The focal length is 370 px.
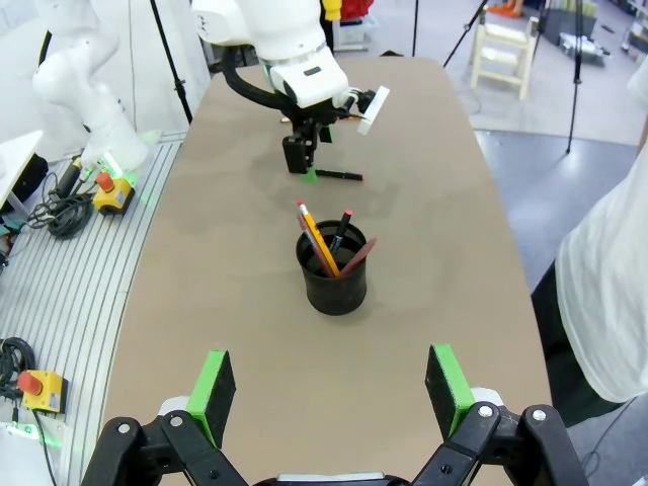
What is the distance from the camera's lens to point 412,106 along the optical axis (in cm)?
72.8

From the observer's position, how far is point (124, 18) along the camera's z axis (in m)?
1.265

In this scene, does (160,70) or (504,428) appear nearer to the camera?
(504,428)

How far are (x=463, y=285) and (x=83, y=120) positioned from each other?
903 mm

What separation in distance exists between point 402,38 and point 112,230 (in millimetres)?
3012

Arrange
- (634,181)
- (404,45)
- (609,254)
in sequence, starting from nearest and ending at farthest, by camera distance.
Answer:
(634,181) → (609,254) → (404,45)

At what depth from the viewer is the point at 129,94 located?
1517 millimetres

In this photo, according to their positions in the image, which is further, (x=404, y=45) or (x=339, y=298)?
(x=404, y=45)

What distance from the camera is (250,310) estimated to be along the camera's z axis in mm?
497

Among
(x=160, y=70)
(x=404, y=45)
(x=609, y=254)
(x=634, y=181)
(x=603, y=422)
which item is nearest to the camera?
(x=634, y=181)

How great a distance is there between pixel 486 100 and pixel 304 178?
227.2 centimetres

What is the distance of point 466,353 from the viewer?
0.436 m

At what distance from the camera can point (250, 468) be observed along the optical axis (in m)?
0.378

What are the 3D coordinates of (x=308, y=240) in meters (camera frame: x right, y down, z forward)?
(-0.020, -0.017, 0.441)

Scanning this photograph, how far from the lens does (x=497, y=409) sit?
9.1cm

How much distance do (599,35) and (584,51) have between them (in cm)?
140.7

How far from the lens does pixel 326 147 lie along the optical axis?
0.672 meters

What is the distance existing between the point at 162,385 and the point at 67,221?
2.020 ft

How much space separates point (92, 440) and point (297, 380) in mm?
435

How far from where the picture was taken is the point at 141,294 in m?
0.525

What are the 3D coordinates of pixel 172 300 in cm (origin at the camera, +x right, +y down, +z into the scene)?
(-22.6, 6.8, 51.4)

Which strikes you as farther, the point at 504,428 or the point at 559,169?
the point at 559,169

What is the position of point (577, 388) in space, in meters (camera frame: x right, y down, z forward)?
(0.471, 0.249, 0.539)
